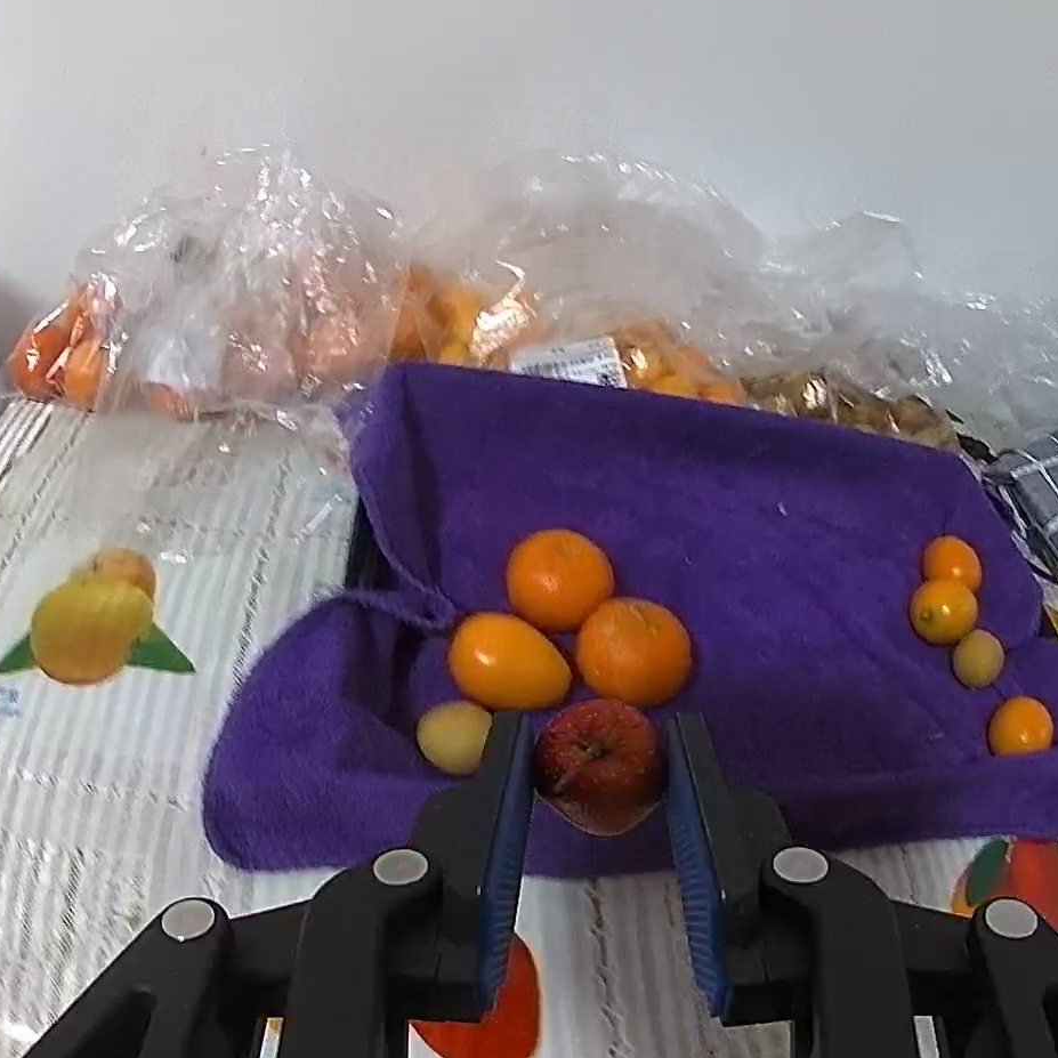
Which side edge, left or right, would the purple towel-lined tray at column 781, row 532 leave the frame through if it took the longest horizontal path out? left
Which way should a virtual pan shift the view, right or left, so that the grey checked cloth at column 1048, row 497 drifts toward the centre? right
